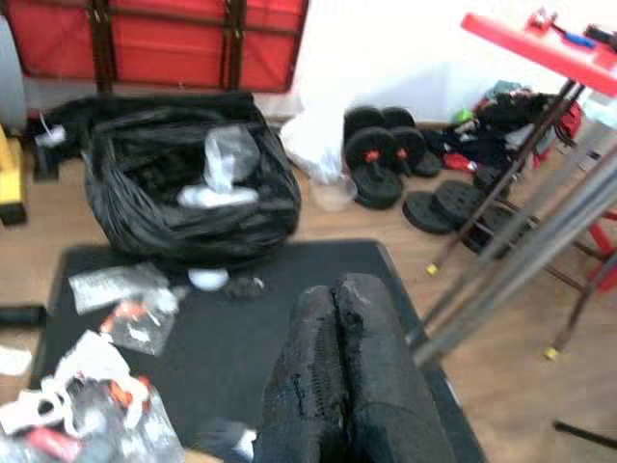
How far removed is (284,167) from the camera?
97.9cm

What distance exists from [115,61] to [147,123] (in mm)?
322

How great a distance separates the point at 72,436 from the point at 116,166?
0.504 meters

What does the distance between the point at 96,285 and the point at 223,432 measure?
0.428 metres

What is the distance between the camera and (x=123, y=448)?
0.647m

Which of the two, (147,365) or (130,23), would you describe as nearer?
(147,365)

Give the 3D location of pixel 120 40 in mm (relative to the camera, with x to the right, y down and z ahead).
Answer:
(-525, -516, 1056)

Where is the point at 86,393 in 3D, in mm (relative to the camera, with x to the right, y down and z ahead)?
(-403, 290, 685)

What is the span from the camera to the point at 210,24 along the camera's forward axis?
1103 mm

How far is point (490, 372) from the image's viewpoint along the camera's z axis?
3.132ft

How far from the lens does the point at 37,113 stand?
44.78 inches

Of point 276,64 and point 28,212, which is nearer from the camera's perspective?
point 28,212

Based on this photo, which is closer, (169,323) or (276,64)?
(169,323)

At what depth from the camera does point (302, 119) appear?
1317 mm

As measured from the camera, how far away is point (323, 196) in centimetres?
128.4

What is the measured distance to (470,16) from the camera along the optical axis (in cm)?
74.9

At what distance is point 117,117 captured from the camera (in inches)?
35.53

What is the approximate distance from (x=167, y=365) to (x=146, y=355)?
48 mm

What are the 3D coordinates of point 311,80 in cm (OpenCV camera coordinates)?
(-0.4, -52.7, 137.2)

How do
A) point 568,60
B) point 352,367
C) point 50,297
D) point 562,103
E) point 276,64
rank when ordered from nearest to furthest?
point 352,367, point 568,60, point 50,297, point 562,103, point 276,64

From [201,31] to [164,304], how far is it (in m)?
0.775

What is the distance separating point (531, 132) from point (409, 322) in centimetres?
63.6

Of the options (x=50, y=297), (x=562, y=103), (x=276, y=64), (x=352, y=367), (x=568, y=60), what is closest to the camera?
(x=352, y=367)
